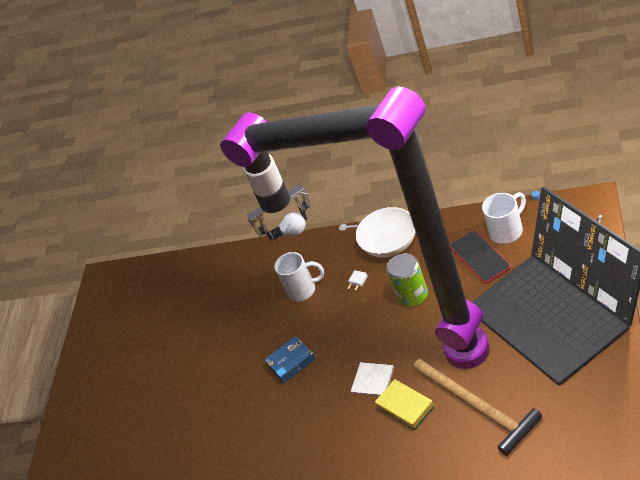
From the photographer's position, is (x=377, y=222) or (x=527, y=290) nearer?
(x=527, y=290)

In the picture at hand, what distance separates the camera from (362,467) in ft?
7.33

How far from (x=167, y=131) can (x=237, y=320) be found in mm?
1843

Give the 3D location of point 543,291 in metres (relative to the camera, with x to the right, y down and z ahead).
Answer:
(0.496, 0.114, 2.389)

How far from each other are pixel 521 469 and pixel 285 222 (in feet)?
2.35

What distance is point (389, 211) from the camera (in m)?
2.65

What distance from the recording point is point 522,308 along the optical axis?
2.38 m

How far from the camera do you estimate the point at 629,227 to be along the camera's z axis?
3.29 m

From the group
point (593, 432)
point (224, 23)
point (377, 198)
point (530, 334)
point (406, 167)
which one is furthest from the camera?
point (224, 23)

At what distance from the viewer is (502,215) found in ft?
8.44

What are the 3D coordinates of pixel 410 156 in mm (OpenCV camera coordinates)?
(160, -147, 1900)

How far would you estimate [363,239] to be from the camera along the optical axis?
2639 mm

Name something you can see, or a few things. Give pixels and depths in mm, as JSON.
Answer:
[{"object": "laptop", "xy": [565, 291], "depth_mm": 2372}, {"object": "sponge", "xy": [404, 404], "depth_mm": 2277}]

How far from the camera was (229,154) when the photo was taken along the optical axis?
7.080 feet

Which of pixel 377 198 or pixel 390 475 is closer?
pixel 390 475

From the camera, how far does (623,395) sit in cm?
217.1

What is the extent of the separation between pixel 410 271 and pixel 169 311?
65.7cm

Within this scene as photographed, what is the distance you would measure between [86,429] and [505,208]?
3.654ft
